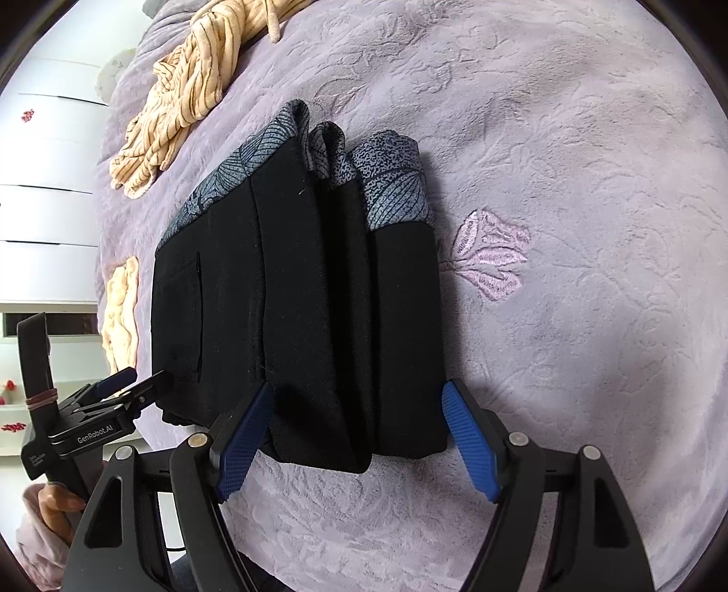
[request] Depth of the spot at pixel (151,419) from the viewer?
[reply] 434 mm
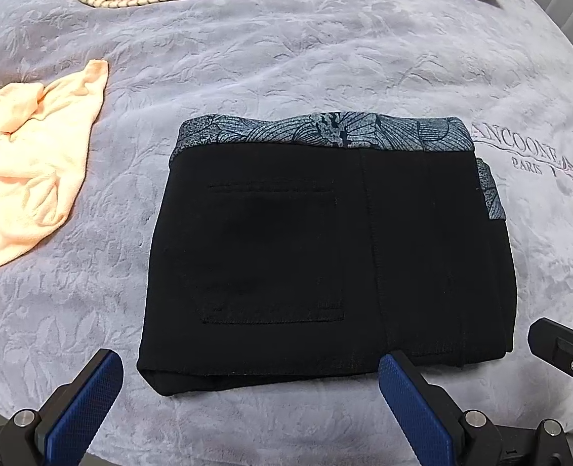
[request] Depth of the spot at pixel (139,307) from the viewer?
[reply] 242 mm
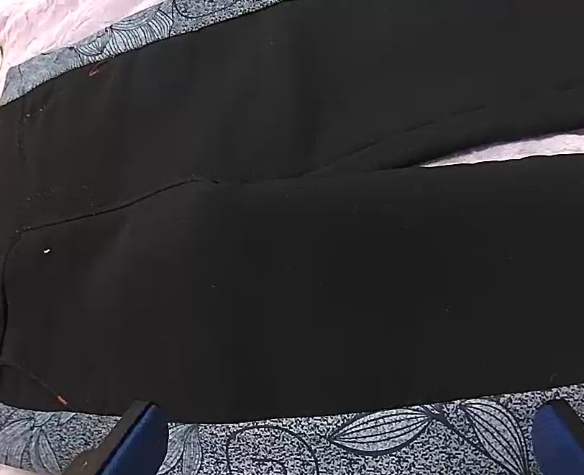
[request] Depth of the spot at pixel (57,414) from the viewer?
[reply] 245 mm
